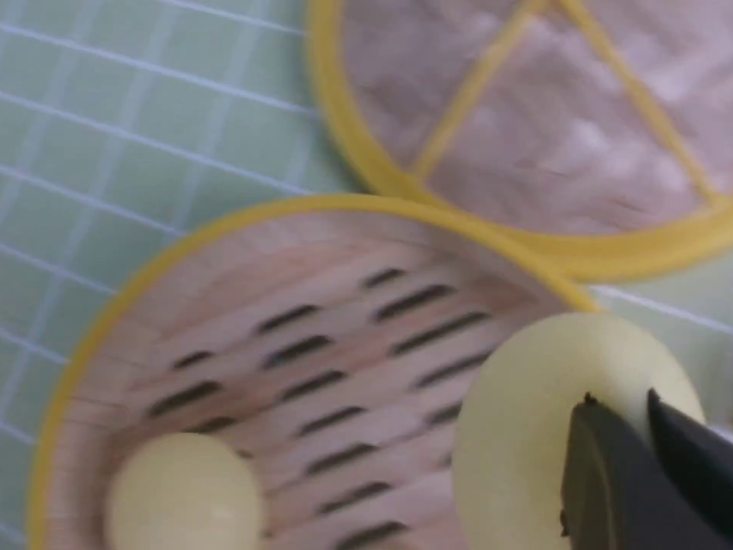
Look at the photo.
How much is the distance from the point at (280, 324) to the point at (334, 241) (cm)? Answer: 4.1 centimeters
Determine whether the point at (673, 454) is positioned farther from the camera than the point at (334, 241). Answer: No
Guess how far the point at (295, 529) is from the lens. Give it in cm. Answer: 25.4 centimeters
